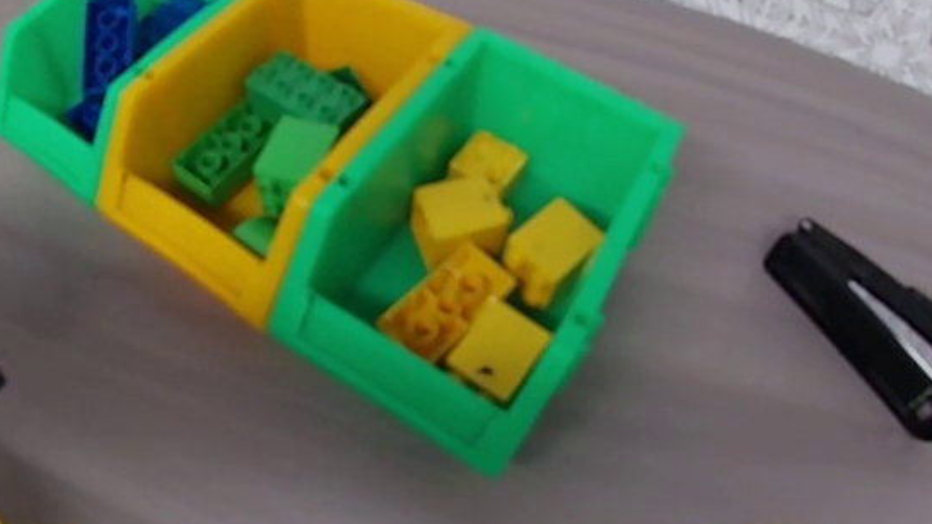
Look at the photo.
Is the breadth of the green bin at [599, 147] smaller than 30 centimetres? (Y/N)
Y
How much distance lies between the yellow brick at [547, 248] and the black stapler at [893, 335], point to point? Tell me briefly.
Estimated: 20.4 centimetres.
